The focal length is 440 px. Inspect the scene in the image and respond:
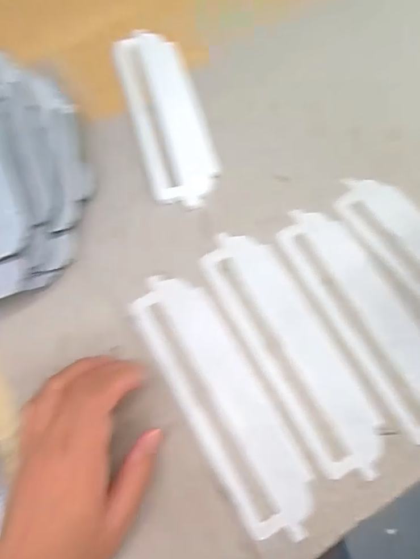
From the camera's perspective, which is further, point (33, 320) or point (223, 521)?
point (33, 320)

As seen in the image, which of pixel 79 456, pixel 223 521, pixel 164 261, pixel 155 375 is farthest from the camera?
pixel 164 261

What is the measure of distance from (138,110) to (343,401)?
0.29 meters

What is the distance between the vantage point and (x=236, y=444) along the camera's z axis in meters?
0.29

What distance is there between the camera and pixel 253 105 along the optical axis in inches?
15.36

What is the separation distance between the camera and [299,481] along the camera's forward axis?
283mm

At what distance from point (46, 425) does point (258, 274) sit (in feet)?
0.57

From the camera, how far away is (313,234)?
1.127 feet

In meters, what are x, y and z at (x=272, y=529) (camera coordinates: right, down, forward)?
(0.039, 0.155, 0.273)

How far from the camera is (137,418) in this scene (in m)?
0.30

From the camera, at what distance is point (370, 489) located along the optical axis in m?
0.28

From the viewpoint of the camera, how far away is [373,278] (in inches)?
13.03

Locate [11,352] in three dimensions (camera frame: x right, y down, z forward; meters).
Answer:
(-0.143, 0.052, 0.316)

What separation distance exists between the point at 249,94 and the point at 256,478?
1.039 feet

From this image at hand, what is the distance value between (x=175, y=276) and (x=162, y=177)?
0.277 ft

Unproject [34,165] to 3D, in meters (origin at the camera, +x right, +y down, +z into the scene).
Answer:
(-0.125, -0.081, 0.313)

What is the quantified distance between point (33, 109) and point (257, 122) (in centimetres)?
18.2

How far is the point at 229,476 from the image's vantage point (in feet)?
0.94

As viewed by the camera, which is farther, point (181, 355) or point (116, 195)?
point (116, 195)

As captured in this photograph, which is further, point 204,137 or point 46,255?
point 204,137

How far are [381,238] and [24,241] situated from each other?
0.26 metres

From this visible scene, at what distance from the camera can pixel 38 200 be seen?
12.21 inches

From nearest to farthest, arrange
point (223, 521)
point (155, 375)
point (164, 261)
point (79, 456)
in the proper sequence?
point (79, 456) → point (223, 521) → point (155, 375) → point (164, 261)
